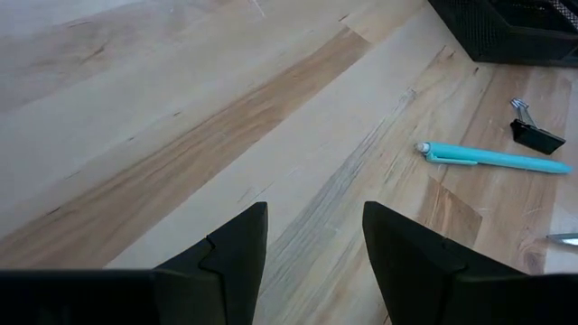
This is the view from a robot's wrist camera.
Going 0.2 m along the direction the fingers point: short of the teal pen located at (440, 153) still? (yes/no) No.
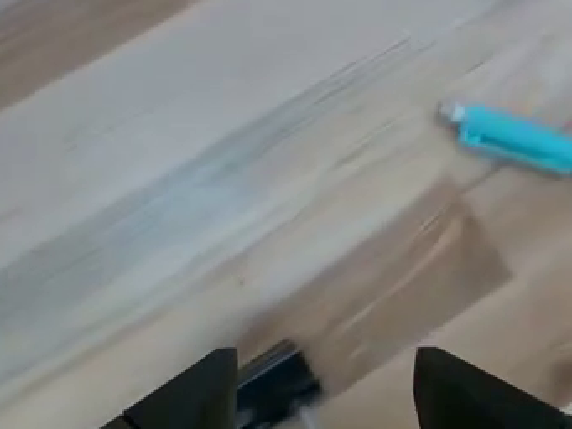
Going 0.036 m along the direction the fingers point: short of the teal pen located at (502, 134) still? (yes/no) Yes.
